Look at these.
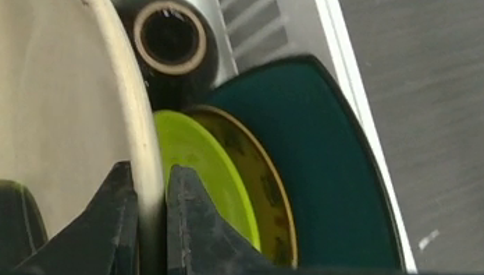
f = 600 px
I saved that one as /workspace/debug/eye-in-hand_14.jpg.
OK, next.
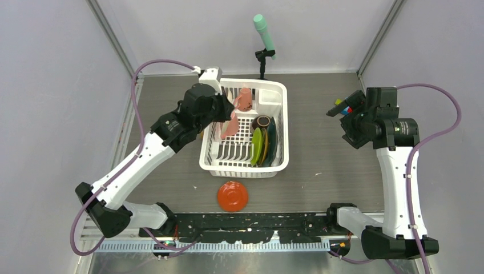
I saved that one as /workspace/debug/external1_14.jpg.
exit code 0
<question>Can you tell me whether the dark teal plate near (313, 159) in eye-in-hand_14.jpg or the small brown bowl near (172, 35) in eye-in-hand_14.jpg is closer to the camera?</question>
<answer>The dark teal plate.</answer>
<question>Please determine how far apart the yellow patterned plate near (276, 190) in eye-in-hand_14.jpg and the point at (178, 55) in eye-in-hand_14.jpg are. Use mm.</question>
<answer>135 millimetres.</answer>
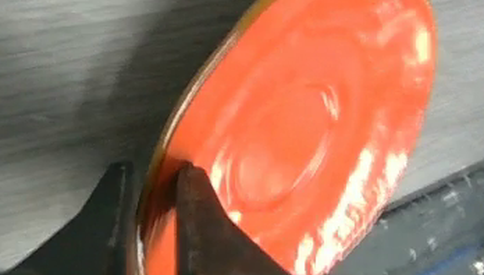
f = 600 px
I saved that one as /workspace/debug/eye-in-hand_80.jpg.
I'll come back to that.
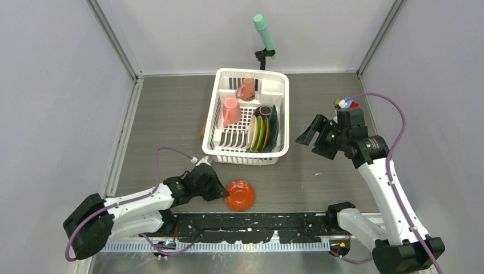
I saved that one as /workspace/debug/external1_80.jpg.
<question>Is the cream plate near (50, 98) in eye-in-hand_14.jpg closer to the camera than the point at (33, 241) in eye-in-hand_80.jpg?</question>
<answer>No.</answer>
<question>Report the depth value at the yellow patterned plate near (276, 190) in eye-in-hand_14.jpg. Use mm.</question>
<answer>338 millimetres.</answer>
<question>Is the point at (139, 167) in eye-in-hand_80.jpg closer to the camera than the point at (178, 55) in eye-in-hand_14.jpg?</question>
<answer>Yes.</answer>
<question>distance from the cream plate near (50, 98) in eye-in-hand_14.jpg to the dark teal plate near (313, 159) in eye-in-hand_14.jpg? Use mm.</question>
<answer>180 millimetres.</answer>
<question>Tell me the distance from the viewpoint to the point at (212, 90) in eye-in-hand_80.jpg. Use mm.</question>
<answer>138 millimetres.</answer>
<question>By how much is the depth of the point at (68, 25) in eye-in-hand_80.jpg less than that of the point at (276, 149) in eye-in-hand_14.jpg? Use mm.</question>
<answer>245 millimetres.</answer>
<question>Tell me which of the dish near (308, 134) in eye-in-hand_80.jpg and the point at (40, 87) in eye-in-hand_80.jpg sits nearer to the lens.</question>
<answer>The point at (40, 87) in eye-in-hand_80.jpg.</answer>
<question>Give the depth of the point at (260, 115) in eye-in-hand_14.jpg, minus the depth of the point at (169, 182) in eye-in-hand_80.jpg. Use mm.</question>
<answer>232 millimetres.</answer>
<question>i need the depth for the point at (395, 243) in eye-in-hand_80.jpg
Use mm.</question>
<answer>301 millimetres.</answer>
